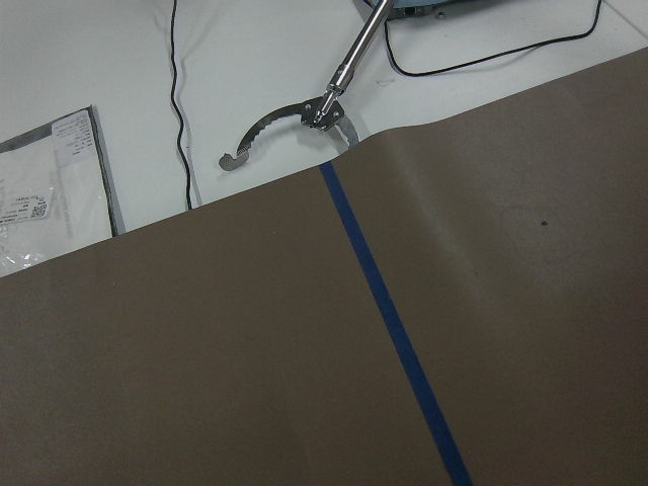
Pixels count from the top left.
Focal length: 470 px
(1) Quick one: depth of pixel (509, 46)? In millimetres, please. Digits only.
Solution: 559
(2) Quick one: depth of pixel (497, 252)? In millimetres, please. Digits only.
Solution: 315
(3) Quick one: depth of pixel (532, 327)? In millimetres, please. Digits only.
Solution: 286
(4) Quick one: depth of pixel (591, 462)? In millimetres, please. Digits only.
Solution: 246
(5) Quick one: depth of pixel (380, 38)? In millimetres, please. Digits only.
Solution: 599
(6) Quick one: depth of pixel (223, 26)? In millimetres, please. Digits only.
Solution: 666
